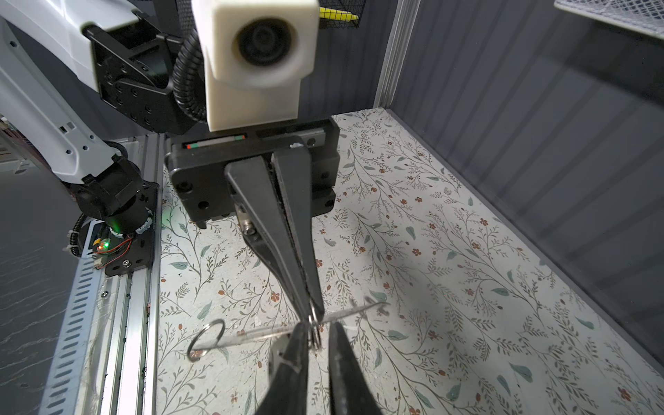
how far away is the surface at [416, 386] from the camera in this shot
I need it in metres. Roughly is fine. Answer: It's 0.33 meters away.
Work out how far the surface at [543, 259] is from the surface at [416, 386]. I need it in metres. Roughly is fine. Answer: Best guess: 0.38 meters.
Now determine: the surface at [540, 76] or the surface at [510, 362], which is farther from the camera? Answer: The surface at [540, 76] is more distant.
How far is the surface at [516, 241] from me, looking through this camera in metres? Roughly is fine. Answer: The camera is 0.50 meters from the surface at [516, 241].
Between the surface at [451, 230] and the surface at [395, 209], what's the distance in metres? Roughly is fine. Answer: Best guess: 0.12 meters.
